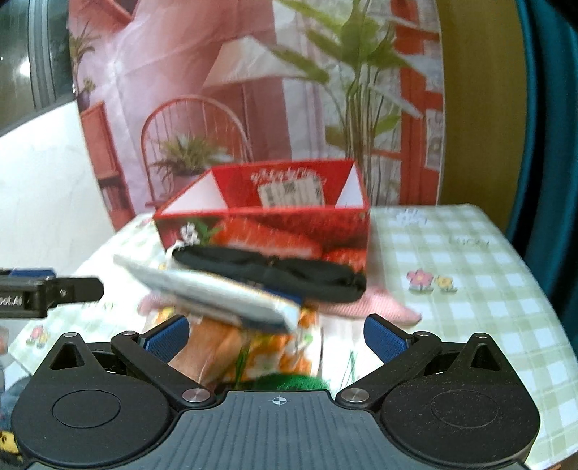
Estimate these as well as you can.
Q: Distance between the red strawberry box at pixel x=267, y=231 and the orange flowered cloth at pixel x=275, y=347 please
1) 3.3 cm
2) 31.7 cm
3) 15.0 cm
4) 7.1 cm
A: 3)
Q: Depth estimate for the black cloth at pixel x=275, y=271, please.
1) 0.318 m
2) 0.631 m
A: 1)
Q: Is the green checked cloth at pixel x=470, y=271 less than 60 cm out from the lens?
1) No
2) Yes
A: 2)
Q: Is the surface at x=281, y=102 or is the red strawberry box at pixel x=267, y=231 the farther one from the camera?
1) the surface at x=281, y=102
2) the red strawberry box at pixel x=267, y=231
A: 1)
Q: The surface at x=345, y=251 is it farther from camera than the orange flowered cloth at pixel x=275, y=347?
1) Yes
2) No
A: 1)
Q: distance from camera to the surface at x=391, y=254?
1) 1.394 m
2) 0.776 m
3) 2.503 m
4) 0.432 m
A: 4)
